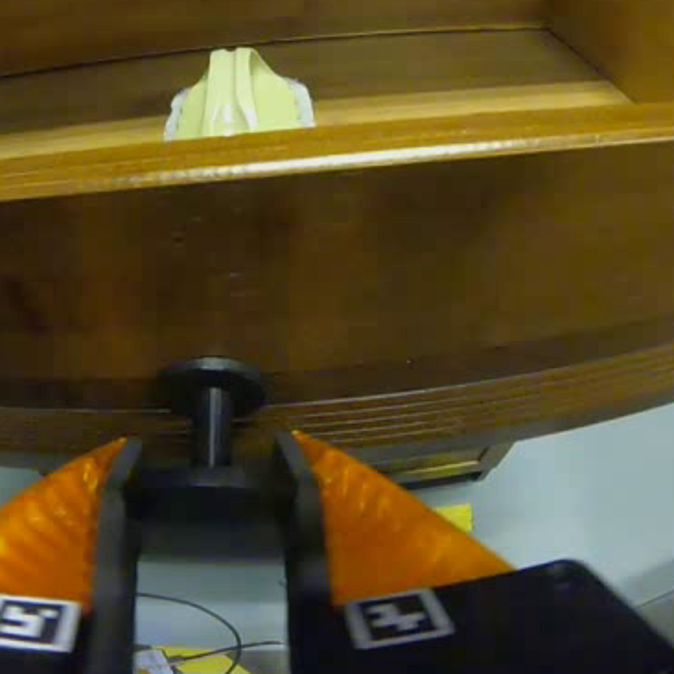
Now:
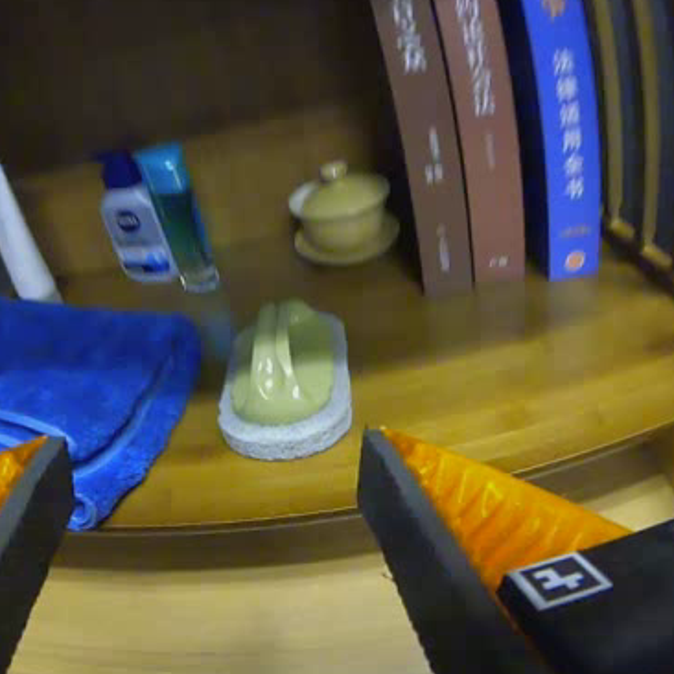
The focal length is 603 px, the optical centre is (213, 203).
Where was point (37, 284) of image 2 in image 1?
out of view
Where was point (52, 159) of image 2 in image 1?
out of view
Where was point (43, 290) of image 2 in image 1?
out of view
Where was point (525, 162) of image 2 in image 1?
out of view
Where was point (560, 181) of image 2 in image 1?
out of view
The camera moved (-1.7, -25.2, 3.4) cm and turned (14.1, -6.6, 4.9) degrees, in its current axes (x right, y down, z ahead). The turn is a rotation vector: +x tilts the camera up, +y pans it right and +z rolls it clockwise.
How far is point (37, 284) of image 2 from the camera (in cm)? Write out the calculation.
In image 1: out of view, so can't triangulate
Depth by eye ≈ 52.7 cm
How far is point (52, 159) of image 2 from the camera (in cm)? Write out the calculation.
In image 1: out of view, so can't triangulate
Depth by eye ≈ 56.4 cm
